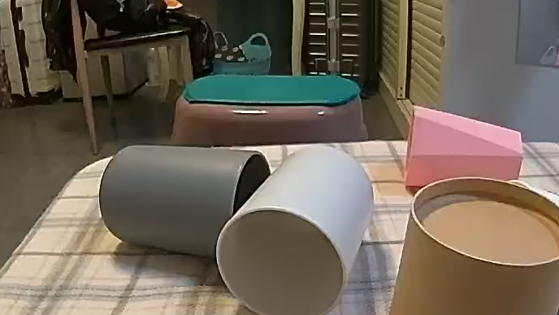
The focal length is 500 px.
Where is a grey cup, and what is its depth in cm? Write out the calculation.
Position in the image: (166, 196)
Opposite edges: (178, 252), (187, 146)
Size in the image = sqrt((187 - 178)^2 + (252 - 146)^2) = 106 px
Real size ≈ 6.7 cm
Distance from the camera = focal length * real size / size in the image = 500 * 6.7 / 106 = 31.6 cm
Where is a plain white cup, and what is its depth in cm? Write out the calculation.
Position in the image: (288, 248)
Opposite edges: (256, 191), (347, 277)
Size in the image = sqrt((347 - 256)^2 + (277 - 191)^2) = 125 px
Real size ≈ 6.3 cm
Distance from the camera = focal length * real size / size in the image = 500 * 6.3 / 125 = 25.2 cm
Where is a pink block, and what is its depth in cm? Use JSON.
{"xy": [446, 145], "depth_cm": 36.8}
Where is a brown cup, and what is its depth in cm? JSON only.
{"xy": [487, 248], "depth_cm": 17.8}
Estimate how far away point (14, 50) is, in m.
2.533
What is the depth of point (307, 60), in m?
2.363
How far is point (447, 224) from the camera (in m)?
0.198
